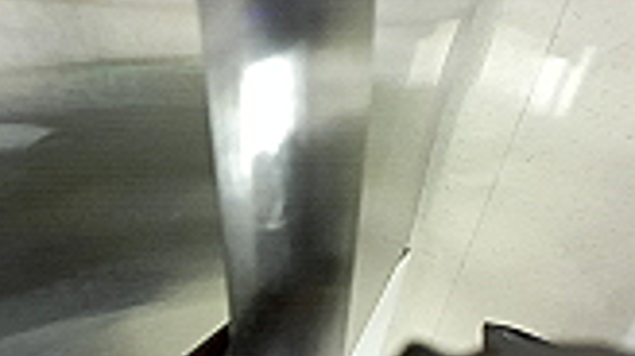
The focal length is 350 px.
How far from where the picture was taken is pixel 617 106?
62.1 cm

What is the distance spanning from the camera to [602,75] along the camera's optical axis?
626 millimetres

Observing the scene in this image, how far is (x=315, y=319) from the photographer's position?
0.280ft

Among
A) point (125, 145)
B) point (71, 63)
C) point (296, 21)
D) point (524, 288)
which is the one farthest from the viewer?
point (524, 288)

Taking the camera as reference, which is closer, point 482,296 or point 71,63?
point 71,63

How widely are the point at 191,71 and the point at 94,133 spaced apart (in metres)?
0.043

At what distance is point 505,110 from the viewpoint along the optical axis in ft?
2.356

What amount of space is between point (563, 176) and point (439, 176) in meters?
0.237

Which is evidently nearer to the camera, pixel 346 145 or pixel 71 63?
pixel 346 145

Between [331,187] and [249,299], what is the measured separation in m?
0.033

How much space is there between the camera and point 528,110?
69.9 centimetres

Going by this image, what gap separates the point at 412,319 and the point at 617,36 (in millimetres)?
772

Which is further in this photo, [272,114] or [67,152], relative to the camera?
[67,152]

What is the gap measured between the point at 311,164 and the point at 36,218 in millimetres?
119

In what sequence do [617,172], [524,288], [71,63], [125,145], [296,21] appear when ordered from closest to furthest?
[296,21], [71,63], [125,145], [617,172], [524,288]

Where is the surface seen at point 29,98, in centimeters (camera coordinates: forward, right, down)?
(10.8, -8.9, -2.5)

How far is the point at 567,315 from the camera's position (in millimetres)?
749

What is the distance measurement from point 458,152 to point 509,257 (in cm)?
26.1

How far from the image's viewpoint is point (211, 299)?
0.210 m

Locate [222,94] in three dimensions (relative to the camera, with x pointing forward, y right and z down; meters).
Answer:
(0.068, -0.019, -0.016)

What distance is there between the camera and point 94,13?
114mm

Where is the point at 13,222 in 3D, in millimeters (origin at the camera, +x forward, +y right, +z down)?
(123, -108, 16)

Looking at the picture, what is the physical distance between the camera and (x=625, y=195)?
2.088ft
